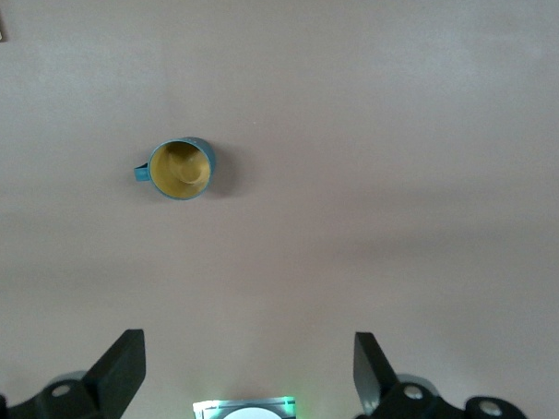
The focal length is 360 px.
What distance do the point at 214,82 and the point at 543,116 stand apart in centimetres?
52.7

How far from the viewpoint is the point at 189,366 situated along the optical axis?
66.2 cm

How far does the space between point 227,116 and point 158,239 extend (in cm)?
23.3

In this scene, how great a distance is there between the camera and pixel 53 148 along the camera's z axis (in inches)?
21.48

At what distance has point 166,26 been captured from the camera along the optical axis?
1.671 ft

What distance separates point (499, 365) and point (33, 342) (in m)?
0.880

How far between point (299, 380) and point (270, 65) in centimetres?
56.6

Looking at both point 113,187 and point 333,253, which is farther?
point 333,253

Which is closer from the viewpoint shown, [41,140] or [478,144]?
[41,140]

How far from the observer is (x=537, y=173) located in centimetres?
59.8

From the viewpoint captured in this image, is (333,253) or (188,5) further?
(333,253)

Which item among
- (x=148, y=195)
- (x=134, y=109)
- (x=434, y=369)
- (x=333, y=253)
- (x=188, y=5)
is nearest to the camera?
(x=188, y=5)

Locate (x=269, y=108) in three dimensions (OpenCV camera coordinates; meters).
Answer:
(-0.015, -0.155, 0.548)

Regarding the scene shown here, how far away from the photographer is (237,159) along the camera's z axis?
1.855 feet

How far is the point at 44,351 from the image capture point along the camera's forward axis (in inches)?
25.10

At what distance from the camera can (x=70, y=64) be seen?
0.516 metres

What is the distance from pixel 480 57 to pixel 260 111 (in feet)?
1.135

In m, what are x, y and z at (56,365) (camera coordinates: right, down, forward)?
(-0.410, 0.288, 0.647)

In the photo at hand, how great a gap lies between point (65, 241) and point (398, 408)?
2.045 feet

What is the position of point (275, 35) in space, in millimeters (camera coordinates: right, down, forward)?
(-6, -255, 520)

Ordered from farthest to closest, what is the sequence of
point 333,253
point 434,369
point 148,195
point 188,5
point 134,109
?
1. point 434,369
2. point 333,253
3. point 148,195
4. point 134,109
5. point 188,5

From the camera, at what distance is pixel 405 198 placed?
598 mm

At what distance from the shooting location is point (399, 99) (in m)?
0.554
